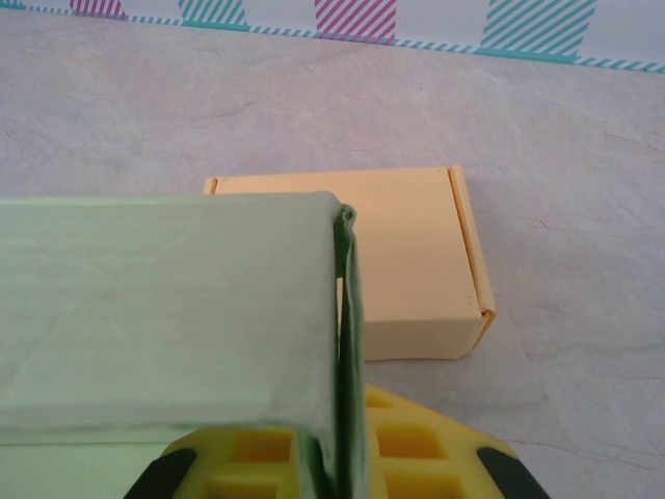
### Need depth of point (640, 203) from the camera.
Maybe 10.5 inches.

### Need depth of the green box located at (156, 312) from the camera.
Maybe 2.5 inches.

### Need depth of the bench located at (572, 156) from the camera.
Maybe 11.6 inches.

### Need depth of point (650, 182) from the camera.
Maybe 10.8 inches.

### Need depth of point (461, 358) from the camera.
Maybe 8.5 inches.

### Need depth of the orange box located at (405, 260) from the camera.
Maybe 8.0 inches.

